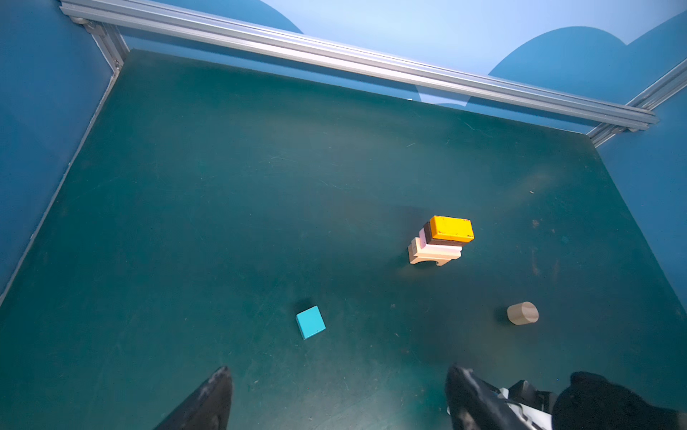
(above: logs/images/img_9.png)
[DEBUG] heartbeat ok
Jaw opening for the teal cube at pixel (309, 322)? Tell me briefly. roughly 0.032 metres
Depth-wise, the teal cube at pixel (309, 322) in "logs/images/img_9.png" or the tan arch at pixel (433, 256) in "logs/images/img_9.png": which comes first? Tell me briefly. The teal cube is closer to the camera.
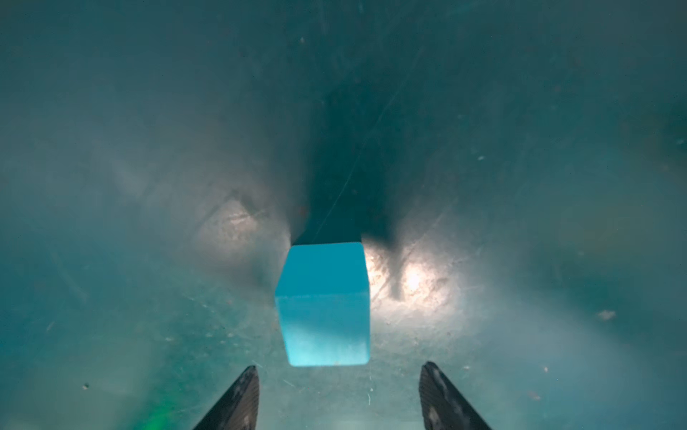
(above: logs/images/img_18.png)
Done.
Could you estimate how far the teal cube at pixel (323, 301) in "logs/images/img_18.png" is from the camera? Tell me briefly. Around 0.075 metres.
